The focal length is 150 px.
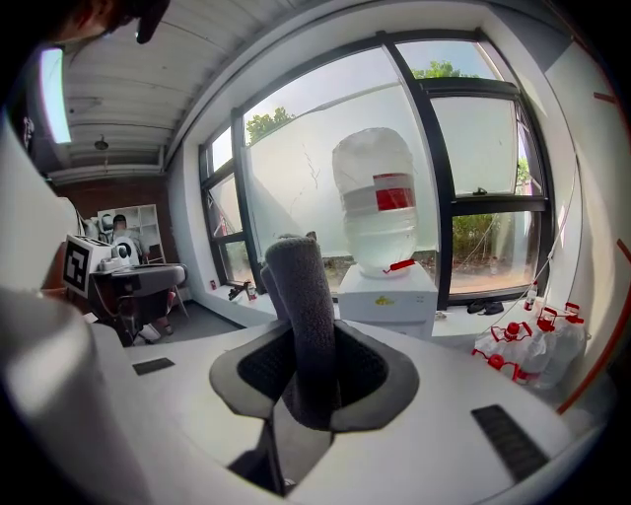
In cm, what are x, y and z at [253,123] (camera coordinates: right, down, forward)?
(-67.0, -136.7, 126.5)

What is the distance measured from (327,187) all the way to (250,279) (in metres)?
1.450

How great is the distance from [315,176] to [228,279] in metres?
2.081

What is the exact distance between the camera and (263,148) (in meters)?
1.283

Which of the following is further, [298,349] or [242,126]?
[242,126]

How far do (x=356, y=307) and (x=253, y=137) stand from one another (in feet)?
5.939

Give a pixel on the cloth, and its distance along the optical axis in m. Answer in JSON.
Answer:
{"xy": [303, 315], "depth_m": 0.085}

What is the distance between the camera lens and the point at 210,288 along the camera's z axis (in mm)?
1977

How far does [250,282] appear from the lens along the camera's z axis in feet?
4.847

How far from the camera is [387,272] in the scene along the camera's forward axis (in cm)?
45.4

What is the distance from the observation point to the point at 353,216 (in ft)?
1.462

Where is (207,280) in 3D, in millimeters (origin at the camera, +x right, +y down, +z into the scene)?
(-1635, 465, 1948)

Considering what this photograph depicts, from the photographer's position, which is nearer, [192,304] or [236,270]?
[236,270]

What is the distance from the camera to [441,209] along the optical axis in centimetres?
70.8

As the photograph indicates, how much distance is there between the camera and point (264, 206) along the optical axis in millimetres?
1443

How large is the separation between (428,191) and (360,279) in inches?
31.15

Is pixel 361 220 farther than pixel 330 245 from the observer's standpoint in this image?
No

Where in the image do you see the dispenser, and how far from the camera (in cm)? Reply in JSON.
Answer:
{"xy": [386, 294], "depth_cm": 39.7}

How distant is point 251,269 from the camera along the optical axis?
159.6cm
